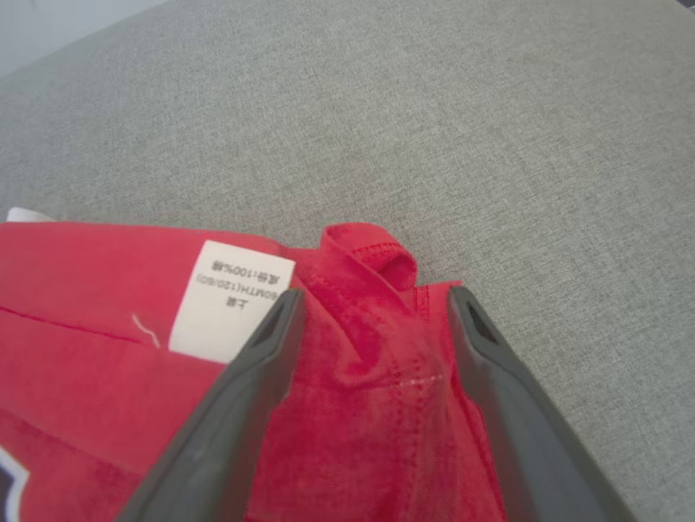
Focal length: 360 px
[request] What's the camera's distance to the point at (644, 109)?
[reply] Looks like 16.0cm.
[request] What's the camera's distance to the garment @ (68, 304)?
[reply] Looks like 11.1cm.
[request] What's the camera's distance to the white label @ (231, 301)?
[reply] Looks like 9.9cm.
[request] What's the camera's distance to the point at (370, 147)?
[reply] Looks like 17.7cm.
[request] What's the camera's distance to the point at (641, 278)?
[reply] Looks like 12.8cm.
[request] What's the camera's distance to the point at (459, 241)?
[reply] Looks like 14.8cm.
